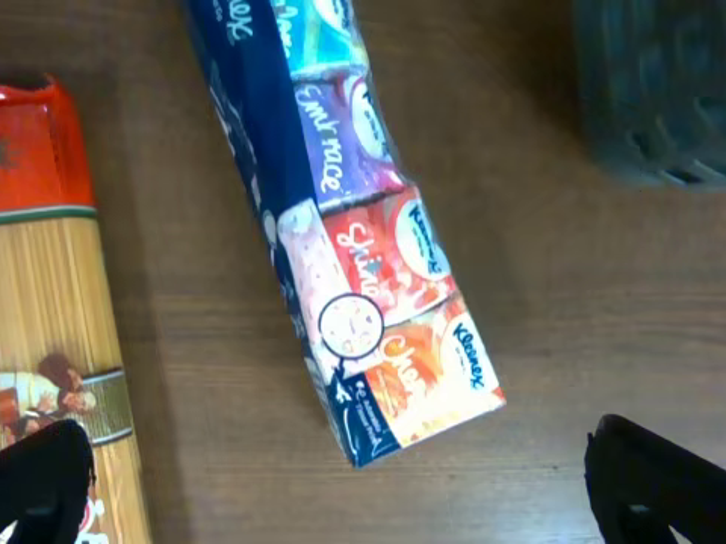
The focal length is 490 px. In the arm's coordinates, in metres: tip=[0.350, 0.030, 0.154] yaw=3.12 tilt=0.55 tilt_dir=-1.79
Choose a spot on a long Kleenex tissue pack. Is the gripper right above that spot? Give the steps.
Long Kleenex tissue pack: pixel (401, 370)
Going straight down, the gripper lands at: (315, 375)
Gap right in the picture ≈ 0.035 m
Gap up in the picture ≈ 0.003 m
Picture right, in the arm's axes = (cos(yaw), sin(yaw)) = (cos(3.12), sin(3.12)) = (-1.000, 0.022)
Picture up, in the arm's axes = (-sin(yaw), cos(yaw)) = (-0.022, -1.000)
Move = gap right * picture right + gap up * picture up = 0.035 * (-1.000, 0.022) + 0.003 * (-0.022, -1.000) = (-0.035, -0.002) m
Goal = tip + move = (0.350, 0.030) + (-0.035, -0.002) = (0.315, 0.028) m
Length of the move = sqrt((-0.035)^2 + (-0.002)^2) = 0.035 m
Lined up (within 0.02 m)? 0.035 >= 0.02, so no
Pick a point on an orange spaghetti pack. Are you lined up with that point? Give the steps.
Orange spaghetti pack: pixel (8, 318)
Going straight down, the gripper lands at: (315, 375)
Gap right in the picture ≈ -0.133 m
Gap up in the picture ≈ 0.022 m
Picture right, in the arm's axes = (cos(yaw), sin(yaw)) = (cos(3.12), sin(3.12)) = (-1.000, 0.022)
Picture up, in the arm's axes = (-sin(yaw), cos(yaw)) = (-0.022, -1.000)
Move = gap right * picture right + gap up * picture up = -0.133 * (-1.000, 0.022) + 0.022 * (-0.022, -1.000) = (0.133, -0.025) m
Goal = tip + move = (0.350, 0.030) + (0.133, -0.025) = (0.483, 0.005) m
Length of the move = sqrt(0.133^2 + (-0.025)^2) = 0.135 m
Lined up (within 0.02 m)? 0.135 >= 0.02, so no
